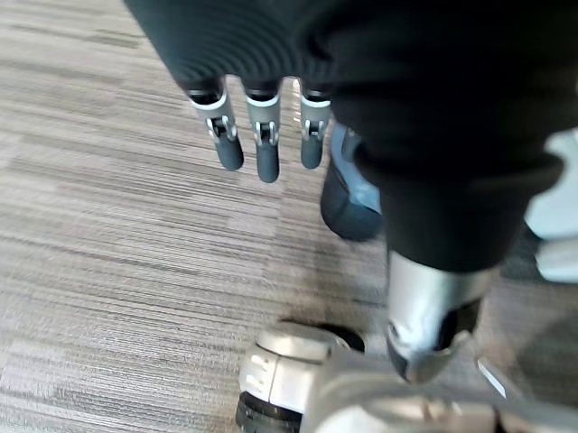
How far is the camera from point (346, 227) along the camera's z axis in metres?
0.56

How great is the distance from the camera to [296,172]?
0.65m

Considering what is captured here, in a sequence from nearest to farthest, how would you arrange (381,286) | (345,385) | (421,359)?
(421,359) → (345,385) → (381,286)

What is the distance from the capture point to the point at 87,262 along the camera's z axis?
0.57m

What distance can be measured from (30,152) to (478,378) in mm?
1108

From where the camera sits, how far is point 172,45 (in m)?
0.07

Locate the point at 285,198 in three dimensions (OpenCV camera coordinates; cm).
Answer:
(-2.8, -6.2, 63.3)

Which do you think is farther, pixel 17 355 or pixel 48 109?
pixel 48 109

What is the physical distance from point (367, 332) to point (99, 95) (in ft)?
2.79

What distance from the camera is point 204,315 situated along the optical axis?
1.817 feet

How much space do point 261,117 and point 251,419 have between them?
265 mm

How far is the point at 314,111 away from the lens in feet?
0.46

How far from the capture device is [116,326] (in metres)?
0.54

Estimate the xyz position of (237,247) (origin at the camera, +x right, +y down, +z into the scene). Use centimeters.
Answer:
(-13.2, 5.0, 59.5)

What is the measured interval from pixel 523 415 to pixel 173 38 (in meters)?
0.27

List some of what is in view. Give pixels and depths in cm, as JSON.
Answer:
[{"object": "grey striped carpet", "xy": [108, 225], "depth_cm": 59.4}]

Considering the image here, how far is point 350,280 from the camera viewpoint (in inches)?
23.37

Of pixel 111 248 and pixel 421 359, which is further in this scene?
pixel 111 248
